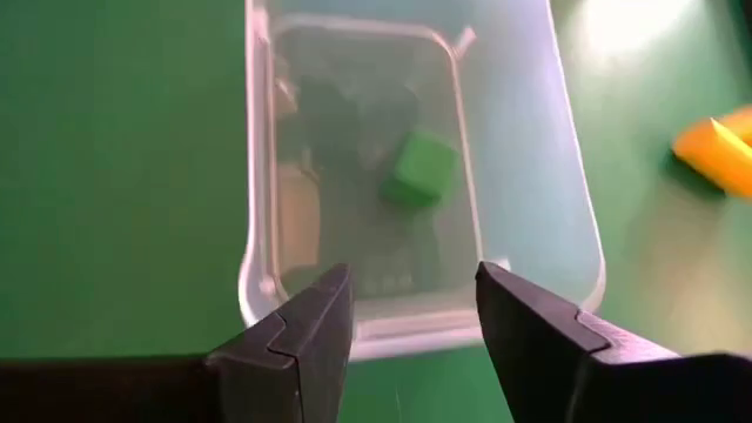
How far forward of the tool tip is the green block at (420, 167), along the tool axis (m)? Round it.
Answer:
The green block at (420, 167): 0.09m.
